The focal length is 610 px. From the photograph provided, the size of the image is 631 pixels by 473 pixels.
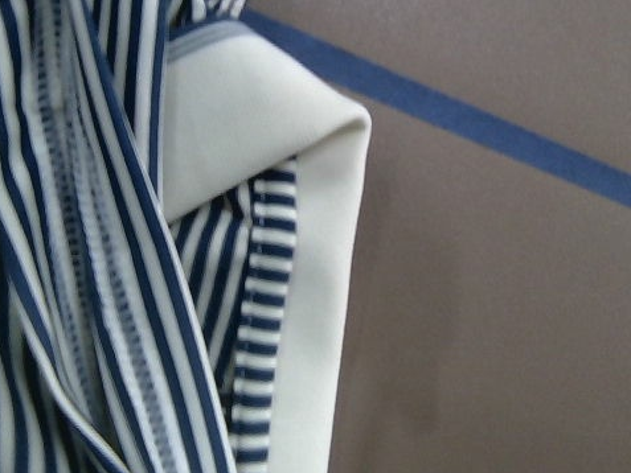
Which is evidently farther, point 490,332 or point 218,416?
point 490,332

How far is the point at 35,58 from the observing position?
13.9 centimetres

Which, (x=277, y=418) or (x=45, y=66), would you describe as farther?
(x=277, y=418)

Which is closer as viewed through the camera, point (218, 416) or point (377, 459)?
point (218, 416)

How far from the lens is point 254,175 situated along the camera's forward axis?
15.5 centimetres

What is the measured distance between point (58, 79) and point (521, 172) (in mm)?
136

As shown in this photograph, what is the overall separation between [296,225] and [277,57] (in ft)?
0.140

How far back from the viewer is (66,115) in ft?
0.458

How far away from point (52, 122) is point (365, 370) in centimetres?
10.9

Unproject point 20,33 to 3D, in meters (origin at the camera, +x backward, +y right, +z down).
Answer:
(-0.138, -0.069, -0.047)

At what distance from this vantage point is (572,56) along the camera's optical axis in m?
0.195

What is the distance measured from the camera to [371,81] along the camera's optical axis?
6.86 inches

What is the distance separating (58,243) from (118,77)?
4.2cm

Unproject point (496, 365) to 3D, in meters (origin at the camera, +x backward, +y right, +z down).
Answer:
(-0.195, 0.056, 0.040)

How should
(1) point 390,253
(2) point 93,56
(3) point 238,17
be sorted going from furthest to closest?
(1) point 390,253 > (3) point 238,17 > (2) point 93,56

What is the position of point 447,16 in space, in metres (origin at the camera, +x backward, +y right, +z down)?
(-0.181, 0.039, -0.066)

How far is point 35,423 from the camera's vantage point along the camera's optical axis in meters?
0.144

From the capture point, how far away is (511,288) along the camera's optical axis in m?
0.194

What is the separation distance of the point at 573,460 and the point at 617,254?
0.069 m

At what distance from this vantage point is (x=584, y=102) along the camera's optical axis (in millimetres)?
198

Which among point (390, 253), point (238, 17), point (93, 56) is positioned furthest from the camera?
point (390, 253)

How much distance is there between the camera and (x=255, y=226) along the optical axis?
15.6 cm

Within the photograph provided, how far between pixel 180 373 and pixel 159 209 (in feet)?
0.127
